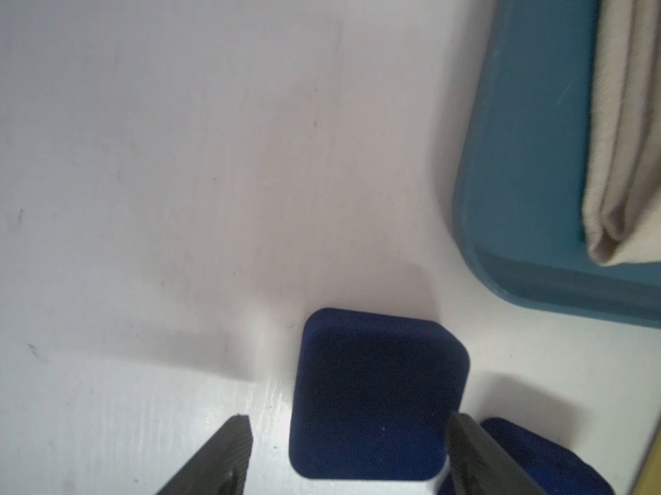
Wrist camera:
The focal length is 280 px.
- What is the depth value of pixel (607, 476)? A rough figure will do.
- It's roughly 13 centimetres from the lens.
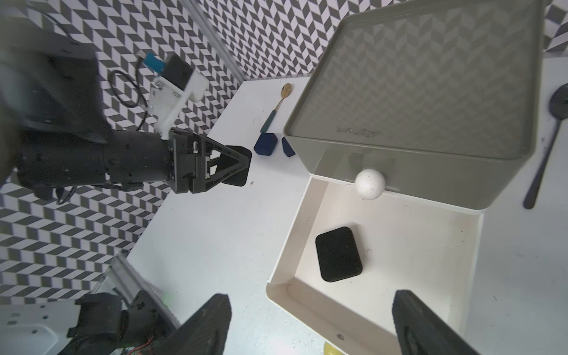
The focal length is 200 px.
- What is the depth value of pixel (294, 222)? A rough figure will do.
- It's roughly 28 centimetres from the lens.
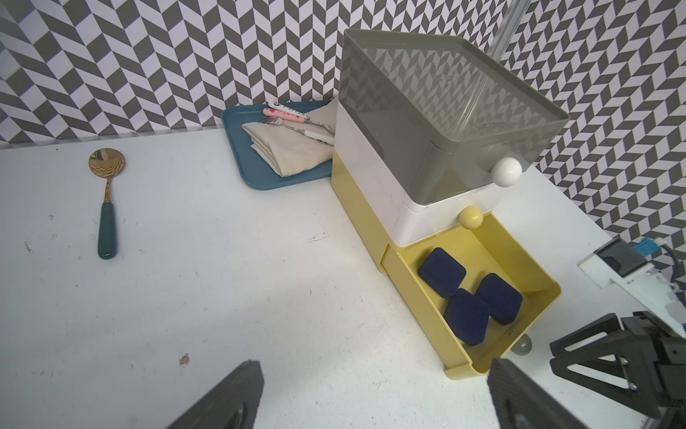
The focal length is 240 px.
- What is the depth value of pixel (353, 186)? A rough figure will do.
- It's roughly 36 centimetres from the lens.
